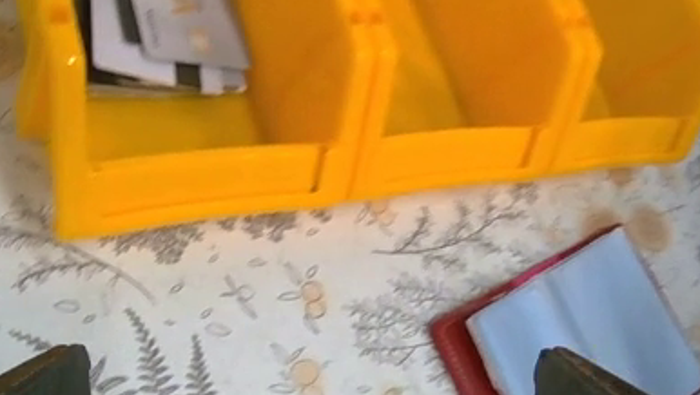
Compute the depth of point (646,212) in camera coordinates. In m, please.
About 0.475 metres
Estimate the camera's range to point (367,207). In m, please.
About 0.372 metres
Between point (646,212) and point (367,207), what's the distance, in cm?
About 19.9 centimetres
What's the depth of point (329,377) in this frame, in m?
About 0.325 metres
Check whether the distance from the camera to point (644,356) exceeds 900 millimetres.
No
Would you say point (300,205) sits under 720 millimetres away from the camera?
Yes
